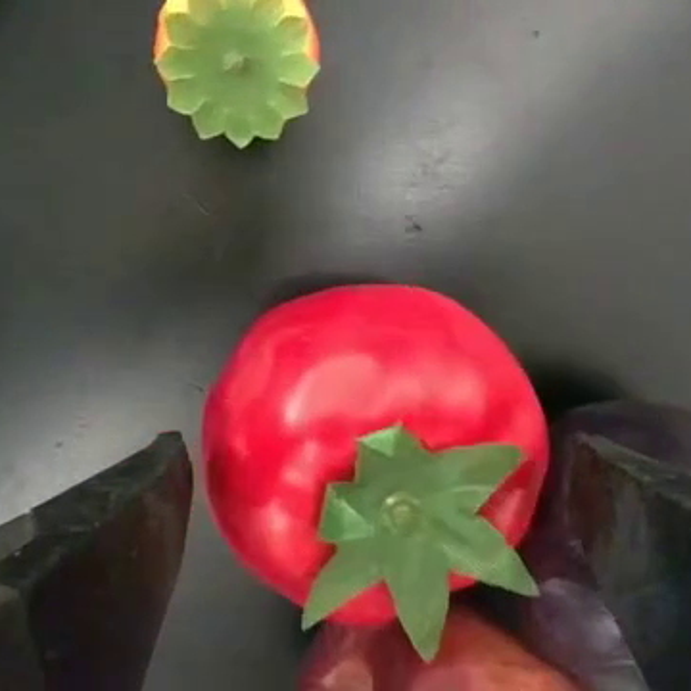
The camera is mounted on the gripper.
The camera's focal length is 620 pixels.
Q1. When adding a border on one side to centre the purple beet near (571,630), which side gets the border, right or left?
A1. Right

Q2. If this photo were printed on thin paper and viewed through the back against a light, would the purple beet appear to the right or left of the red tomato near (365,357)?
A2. Left

